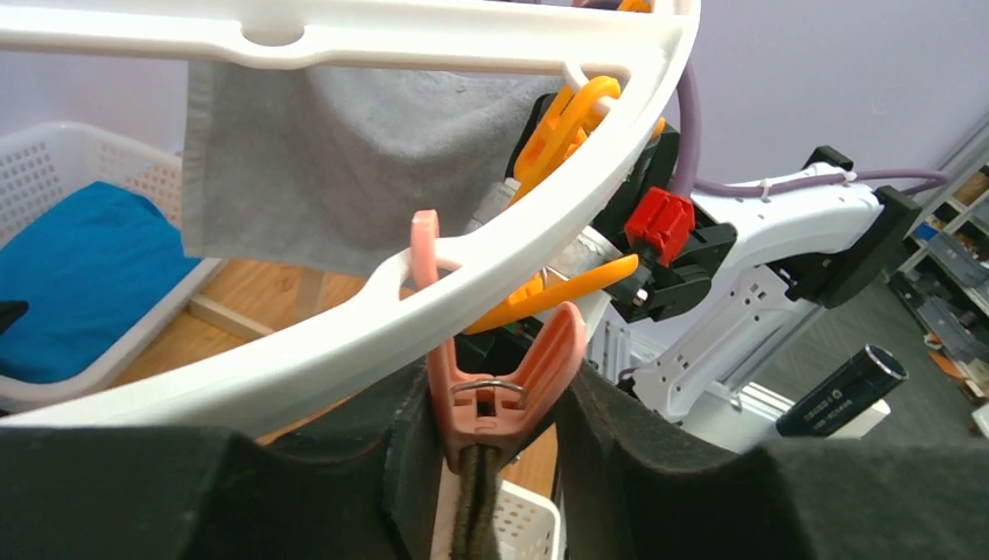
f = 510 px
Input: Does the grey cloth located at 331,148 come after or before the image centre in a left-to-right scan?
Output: Before.
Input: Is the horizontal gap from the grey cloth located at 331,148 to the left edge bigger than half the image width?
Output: No.
